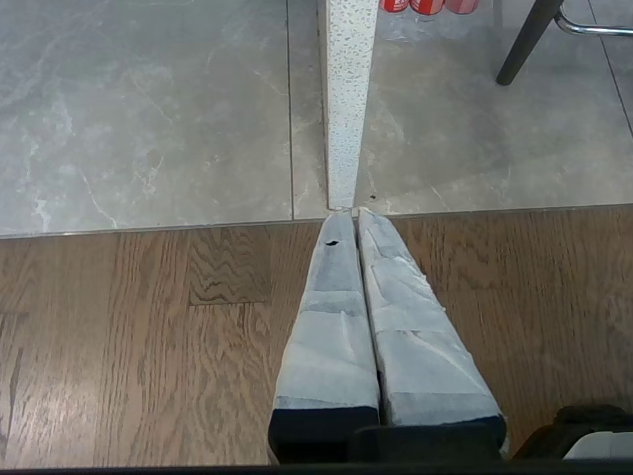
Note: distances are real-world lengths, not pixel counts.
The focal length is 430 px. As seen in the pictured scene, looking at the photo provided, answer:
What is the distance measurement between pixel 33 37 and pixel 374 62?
0.684 meters

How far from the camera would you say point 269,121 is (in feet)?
2.580

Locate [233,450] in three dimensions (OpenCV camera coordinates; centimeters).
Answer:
(-11.7, 30.0, 59.7)

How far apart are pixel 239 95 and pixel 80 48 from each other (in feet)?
1.126

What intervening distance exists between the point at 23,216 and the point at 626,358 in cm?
99.1

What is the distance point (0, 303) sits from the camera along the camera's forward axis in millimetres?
679

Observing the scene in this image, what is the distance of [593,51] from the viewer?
823 millimetres

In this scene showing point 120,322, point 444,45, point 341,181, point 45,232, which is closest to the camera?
point 341,181

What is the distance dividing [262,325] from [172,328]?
0.454 ft

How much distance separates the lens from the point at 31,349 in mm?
653

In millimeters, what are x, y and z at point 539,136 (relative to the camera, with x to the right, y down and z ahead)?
(395, -178, 764)

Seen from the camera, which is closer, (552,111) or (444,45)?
(552,111)

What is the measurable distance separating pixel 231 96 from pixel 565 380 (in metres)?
0.731

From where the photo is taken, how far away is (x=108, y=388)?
2.068 feet

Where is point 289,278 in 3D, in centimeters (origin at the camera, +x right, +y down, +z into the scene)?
(-4.3, 6.7, 68.5)

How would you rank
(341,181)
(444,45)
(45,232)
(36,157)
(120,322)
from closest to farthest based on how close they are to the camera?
(341,181) → (120,322) → (45,232) → (36,157) → (444,45)

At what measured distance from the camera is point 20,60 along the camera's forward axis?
84.5 cm

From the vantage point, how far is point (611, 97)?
0.788m

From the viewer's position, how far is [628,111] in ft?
2.548

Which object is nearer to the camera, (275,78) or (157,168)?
(157,168)

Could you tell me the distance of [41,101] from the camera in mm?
809

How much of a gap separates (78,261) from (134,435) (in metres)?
0.290

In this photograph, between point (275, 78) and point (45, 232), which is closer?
point (45, 232)
